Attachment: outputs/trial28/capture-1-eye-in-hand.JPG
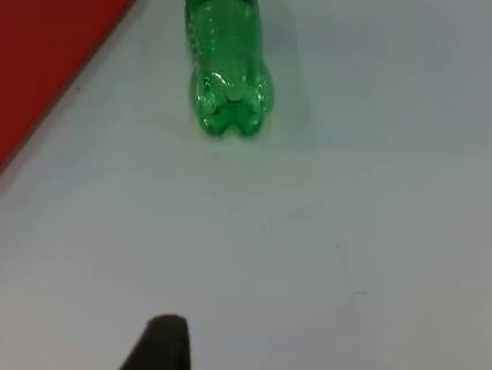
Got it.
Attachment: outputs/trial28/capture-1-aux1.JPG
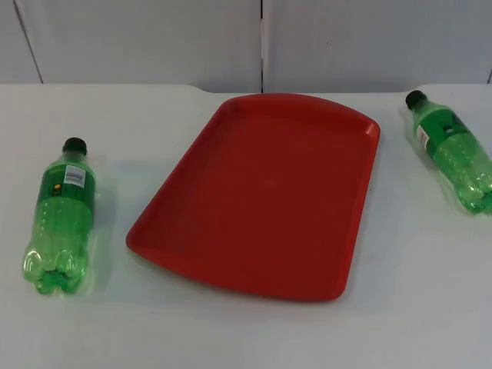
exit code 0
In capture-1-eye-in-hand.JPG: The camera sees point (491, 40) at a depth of 57.6 centimetres.
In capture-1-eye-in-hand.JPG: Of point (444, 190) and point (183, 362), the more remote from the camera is point (444, 190).
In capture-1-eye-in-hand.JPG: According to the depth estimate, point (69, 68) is 55.2 centimetres from the camera.
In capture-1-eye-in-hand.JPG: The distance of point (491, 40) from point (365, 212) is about 20.9 centimetres.
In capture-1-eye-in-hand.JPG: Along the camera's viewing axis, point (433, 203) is 47.2 centimetres out.
